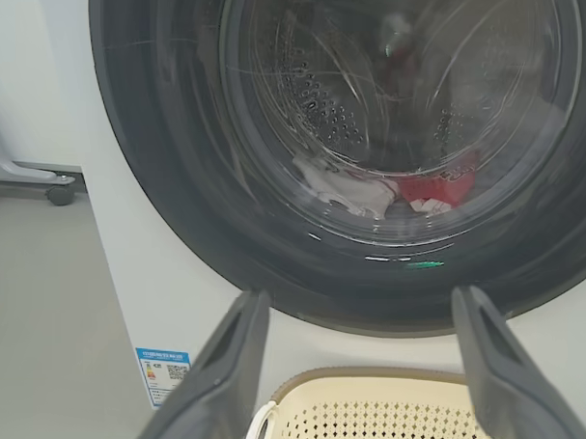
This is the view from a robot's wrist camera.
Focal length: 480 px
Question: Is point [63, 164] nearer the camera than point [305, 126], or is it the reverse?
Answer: point [305, 126]

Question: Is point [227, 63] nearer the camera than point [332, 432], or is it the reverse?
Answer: point [227, 63]

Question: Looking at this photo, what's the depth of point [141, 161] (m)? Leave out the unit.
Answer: 0.380

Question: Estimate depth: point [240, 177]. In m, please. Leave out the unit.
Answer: 0.383

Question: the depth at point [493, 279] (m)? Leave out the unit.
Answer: 0.381

